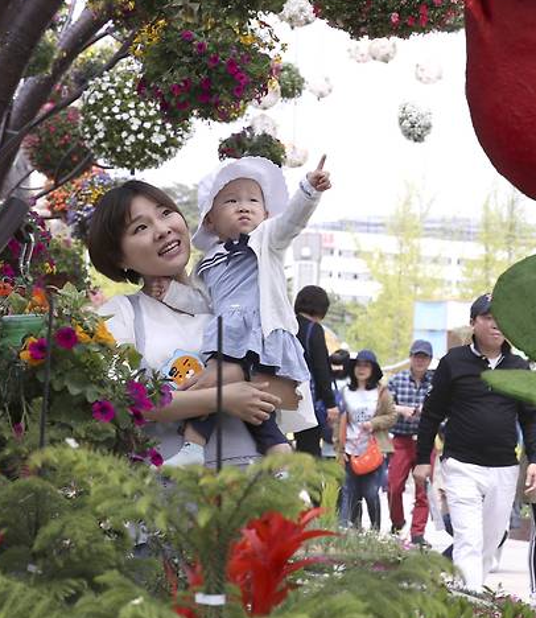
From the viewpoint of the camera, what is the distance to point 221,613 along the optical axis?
2.23 m

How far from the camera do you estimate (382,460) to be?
39.4 ft

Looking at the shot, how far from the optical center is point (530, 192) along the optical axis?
2.96 m

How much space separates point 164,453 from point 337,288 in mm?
67595

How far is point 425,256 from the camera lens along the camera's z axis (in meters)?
48.7

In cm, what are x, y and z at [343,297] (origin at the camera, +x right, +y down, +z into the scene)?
(336, -50, 6878)

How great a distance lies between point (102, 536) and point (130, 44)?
22.8ft

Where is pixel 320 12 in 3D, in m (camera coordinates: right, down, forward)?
(0.23, -1.32, 6.87)

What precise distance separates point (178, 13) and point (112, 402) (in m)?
1.19

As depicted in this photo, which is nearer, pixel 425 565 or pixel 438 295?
pixel 425 565

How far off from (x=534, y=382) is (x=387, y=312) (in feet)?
150

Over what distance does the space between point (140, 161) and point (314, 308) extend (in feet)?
7.50

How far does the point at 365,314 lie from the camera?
4988cm

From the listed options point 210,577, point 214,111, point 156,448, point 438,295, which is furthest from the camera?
point 438,295

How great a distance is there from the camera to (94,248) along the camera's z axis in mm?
4569

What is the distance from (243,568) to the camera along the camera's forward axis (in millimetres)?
2296

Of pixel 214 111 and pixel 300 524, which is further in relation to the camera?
pixel 214 111

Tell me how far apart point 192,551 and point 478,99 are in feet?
3.62

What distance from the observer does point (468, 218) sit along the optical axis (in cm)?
7898

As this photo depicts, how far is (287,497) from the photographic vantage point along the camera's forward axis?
2257 millimetres

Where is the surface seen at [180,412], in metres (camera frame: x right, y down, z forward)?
(-0.24, 0.28, 4.23)

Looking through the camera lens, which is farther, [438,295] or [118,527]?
[438,295]

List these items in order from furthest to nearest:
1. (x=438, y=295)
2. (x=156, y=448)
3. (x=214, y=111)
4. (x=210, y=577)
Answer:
(x=438, y=295) → (x=214, y=111) → (x=156, y=448) → (x=210, y=577)
